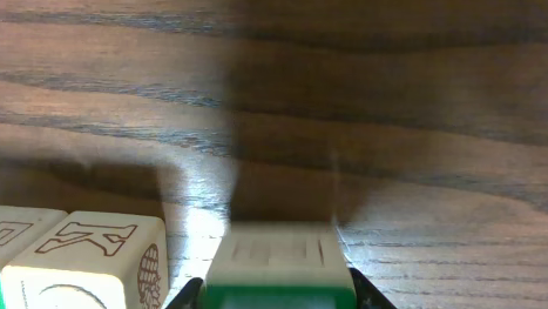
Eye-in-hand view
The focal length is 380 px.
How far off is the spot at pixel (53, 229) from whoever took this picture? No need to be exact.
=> ~10 centimeters.
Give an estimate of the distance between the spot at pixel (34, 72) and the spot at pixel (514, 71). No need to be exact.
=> ~12 centimeters.
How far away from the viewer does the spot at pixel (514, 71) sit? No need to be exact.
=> ~9 centimeters.
